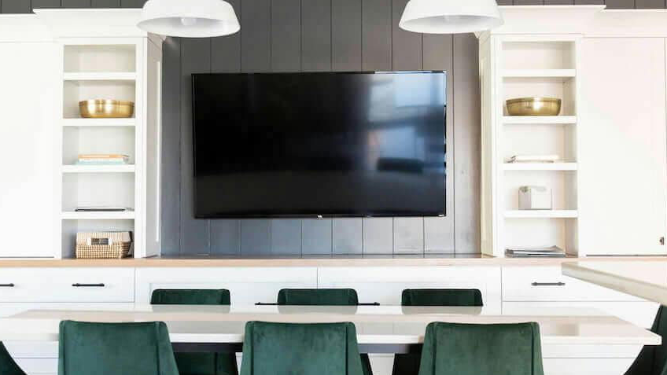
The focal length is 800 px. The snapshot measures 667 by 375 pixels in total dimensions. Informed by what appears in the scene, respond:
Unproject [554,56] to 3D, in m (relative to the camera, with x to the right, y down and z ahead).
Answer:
(1.27, -0.75, 4.64)

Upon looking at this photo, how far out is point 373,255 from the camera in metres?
4.61

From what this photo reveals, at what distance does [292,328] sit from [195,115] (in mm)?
2364

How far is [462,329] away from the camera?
244 centimetres

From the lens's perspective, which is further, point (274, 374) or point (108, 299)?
point (108, 299)

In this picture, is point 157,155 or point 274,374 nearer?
point 274,374

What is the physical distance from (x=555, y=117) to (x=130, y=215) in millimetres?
2387

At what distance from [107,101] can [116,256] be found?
2.82 feet

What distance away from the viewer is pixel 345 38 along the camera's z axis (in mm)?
4708

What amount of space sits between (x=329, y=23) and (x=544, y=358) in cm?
224

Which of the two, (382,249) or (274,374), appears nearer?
(274,374)

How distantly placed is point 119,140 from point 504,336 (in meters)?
2.94

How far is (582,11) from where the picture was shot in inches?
168

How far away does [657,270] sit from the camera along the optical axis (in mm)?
1474

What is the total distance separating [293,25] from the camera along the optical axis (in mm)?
4716

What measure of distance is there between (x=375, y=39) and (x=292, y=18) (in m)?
0.50

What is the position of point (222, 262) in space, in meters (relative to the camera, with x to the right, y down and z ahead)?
(-0.58, 0.39, 4.14)

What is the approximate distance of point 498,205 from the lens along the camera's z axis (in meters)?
4.34

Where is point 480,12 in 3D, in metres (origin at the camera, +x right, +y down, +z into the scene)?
(0.52, -0.62, 2.86)

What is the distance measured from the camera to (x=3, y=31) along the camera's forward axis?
4452 millimetres

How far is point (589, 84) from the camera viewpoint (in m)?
4.40
